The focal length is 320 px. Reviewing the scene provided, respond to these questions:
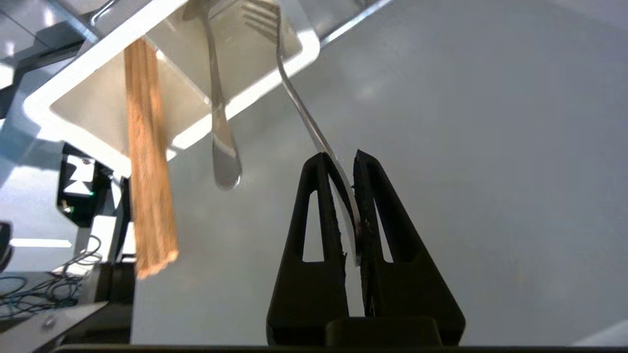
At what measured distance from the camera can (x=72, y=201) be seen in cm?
69.2

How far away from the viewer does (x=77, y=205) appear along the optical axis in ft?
2.309
